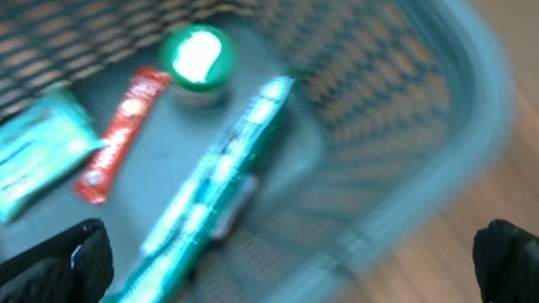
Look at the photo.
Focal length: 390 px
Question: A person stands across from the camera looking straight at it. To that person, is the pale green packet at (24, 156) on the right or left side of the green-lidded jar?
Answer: right

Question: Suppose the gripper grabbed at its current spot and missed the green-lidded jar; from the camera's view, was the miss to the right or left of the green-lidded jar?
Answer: right

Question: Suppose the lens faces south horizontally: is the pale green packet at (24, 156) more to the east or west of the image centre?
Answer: east

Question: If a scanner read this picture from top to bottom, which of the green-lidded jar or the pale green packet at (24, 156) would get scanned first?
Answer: the green-lidded jar

